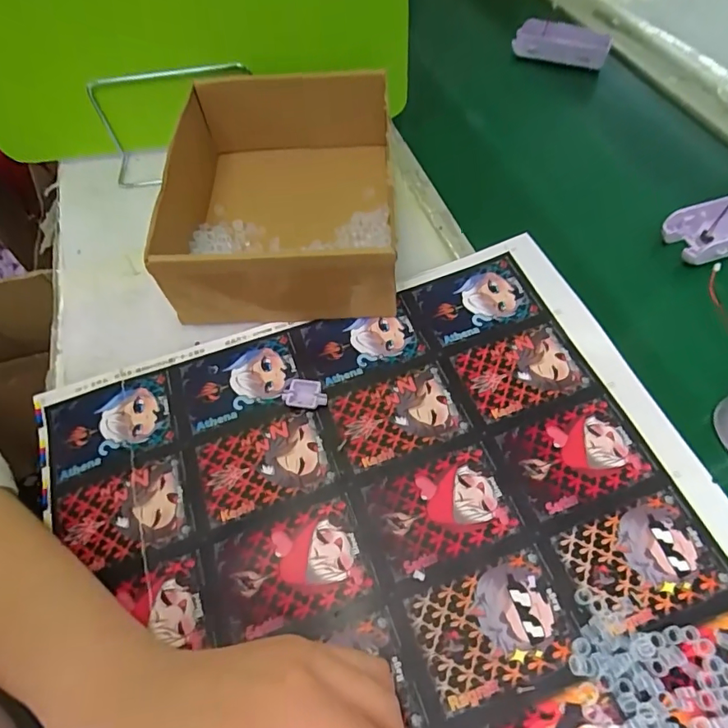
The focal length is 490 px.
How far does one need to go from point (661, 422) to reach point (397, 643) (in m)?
0.216

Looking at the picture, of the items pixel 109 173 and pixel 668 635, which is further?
pixel 109 173

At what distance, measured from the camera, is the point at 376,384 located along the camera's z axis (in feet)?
1.122

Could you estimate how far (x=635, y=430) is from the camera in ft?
1.040

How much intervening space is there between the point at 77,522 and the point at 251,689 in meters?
0.182

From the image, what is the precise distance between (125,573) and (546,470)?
25.7cm

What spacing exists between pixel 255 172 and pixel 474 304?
0.953 ft

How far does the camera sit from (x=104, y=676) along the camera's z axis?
0.667 feet

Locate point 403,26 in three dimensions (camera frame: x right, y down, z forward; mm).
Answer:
(41, -350, 510)

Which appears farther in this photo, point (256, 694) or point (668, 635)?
point (668, 635)

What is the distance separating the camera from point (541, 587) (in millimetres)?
273

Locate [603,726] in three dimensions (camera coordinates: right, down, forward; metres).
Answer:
(0.116, 0.176, 0.238)

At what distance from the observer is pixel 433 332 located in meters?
0.366

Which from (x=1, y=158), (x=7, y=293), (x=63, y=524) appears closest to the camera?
(x=63, y=524)

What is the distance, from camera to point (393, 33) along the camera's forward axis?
528mm

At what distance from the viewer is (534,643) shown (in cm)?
25.9

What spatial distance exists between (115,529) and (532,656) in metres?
0.248

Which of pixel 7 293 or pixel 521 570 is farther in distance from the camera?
pixel 7 293

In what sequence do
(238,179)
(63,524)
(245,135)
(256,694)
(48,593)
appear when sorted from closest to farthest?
(256,694) → (48,593) → (63,524) → (245,135) → (238,179)

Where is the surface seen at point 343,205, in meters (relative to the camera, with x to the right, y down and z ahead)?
(-0.024, -0.183, 0.565)

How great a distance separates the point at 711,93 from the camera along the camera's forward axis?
0.552 meters

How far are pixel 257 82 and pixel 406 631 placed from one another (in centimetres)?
44.1

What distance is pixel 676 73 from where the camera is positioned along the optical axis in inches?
22.90
